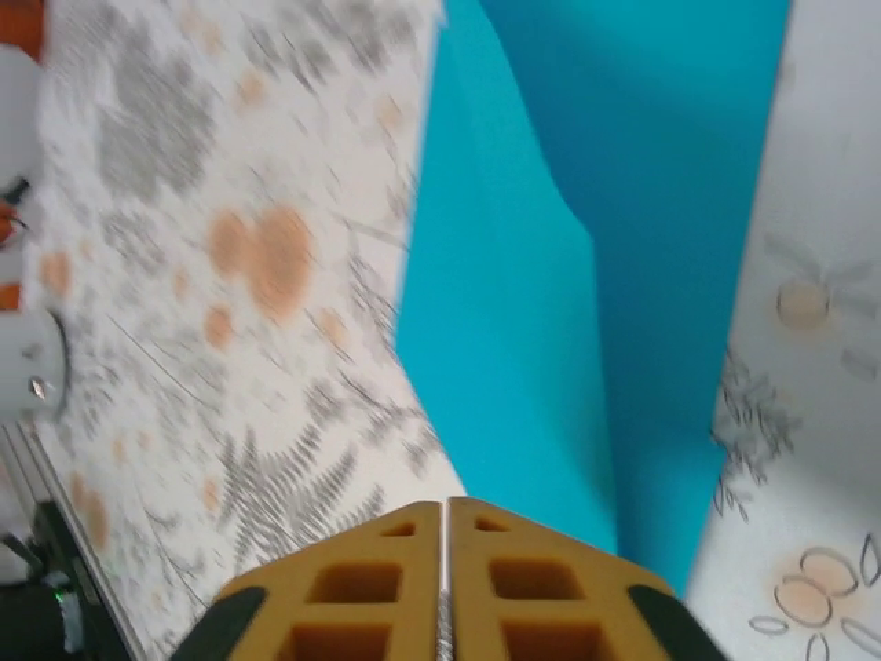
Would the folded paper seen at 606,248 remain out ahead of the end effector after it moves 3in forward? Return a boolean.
False
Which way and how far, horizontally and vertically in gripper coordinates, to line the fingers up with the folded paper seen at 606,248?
Right by 3.9cm, then up by 3.2cm
